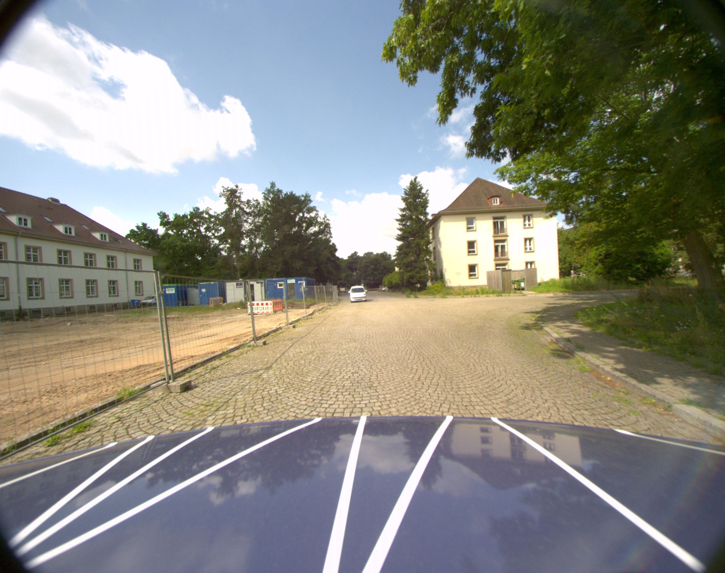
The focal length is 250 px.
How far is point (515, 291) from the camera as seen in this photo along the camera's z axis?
1065 inches

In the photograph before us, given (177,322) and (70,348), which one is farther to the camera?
(177,322)

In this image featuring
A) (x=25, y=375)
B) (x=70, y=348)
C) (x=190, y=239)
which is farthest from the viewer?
(x=190, y=239)

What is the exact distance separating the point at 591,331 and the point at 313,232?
199 ft

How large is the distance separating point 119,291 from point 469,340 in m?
51.6

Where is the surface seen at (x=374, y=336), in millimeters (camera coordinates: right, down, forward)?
(358, 1569, 8468)

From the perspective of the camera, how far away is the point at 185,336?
13423 mm

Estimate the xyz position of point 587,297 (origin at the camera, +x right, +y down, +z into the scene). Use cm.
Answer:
(1686, 62, 1917)

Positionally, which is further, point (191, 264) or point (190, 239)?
point (191, 264)

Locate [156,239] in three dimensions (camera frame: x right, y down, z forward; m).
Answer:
(-52.44, -12.56, 64.37)

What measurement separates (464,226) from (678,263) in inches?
893

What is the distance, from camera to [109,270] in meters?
37.9

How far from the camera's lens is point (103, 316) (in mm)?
24704

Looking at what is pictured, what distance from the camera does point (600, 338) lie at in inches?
271

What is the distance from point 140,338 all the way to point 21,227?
3264 cm

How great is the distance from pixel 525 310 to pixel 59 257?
5046 centimetres

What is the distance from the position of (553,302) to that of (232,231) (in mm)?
54276

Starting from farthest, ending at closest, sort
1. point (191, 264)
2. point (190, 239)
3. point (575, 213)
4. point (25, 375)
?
point (191, 264)
point (190, 239)
point (575, 213)
point (25, 375)

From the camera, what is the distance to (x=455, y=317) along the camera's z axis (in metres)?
12.3

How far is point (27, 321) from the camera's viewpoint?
25002 millimetres

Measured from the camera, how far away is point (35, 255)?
2966cm

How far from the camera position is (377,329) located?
32.3 ft

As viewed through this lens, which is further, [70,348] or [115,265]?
[115,265]
